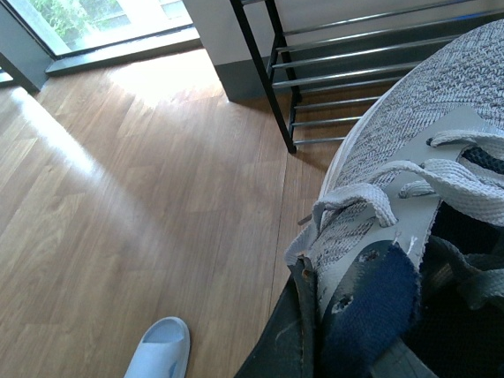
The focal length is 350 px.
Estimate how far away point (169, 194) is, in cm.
86.2
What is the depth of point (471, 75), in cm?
13.2
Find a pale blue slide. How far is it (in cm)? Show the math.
Location: (155, 372)
Edge pixels: (133, 355), (186, 368)
Size in the image = √((186 - 133)² + (368 - 355)²) = 55 px
Real size ≈ 9.4 cm
Distance = focal length × real size / size in the image = 350 × 9.4 / 55 = 59.8 cm
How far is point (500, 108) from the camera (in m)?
0.118
